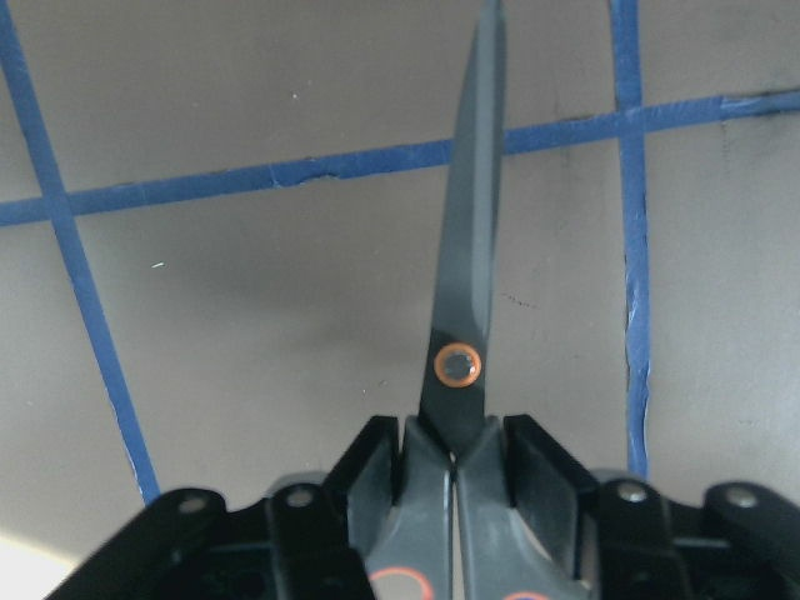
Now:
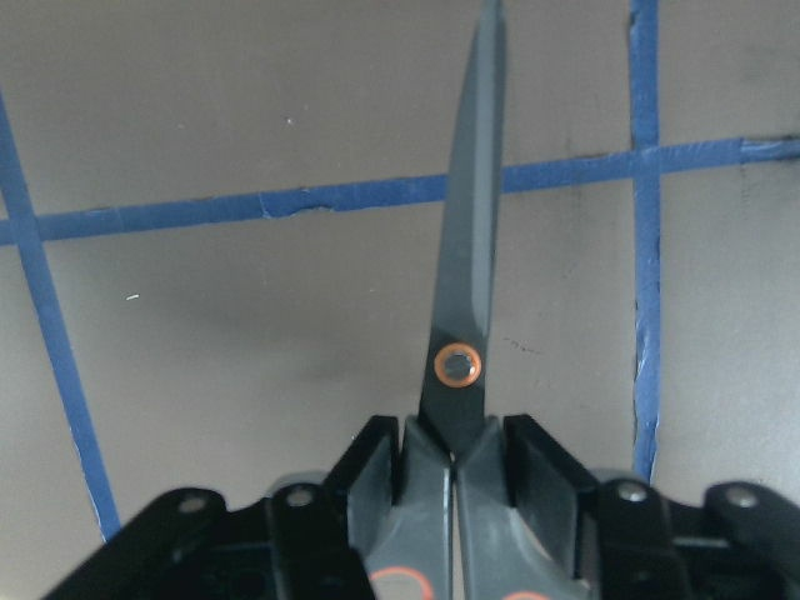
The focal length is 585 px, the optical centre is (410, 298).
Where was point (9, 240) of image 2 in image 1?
[43, 216]
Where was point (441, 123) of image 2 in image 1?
[436, 92]
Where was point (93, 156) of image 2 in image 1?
[116, 136]
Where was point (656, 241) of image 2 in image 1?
[642, 198]
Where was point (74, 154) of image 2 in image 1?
[99, 134]
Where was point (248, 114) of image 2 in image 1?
[256, 91]
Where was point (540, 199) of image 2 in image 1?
[531, 161]
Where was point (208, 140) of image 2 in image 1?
[220, 117]
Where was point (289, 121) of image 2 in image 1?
[294, 96]
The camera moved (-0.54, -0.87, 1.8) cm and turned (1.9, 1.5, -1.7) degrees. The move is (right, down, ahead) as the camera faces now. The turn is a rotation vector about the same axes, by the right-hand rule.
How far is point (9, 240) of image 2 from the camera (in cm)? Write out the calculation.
Same point in image 1: (43, 216)
Lens distortion: small
Without the rotation = (43, 216) rotated by (-1.9, -1.5, 1.7) degrees = (25, 223)
Disparity in y = 223 - 240 = -17 px
Pixels from centre = 223 - 298 = -75 px
Depth = (focal length · move down - pixels from centre · move ahead) / disparity = (585 · (-0.87) - (-75) · 1.8) / (-17) = (-508.95 - (-135)) / (-17) = -373.95 / (-17) = 22.0 cm
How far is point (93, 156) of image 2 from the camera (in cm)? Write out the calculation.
Same point in image 1: (116, 136)
Lens distortion: small
Without the rotation = (116, 136) rotated by (-1.9, -1.5, 1.7) degrees = (104, 146)
Disparity in x = 104 - 93 = 11 px
Pixels from centre = 104 - 410 = -306 px
Depth = (focal length · move right - pixels from centre · move ahead) / disparity = (585 · (-0.54) - (-306) · 1.8) / 11 = (-315.9 - (-550.8)) / 11 = 234.9 / 11 = 21.4 cm
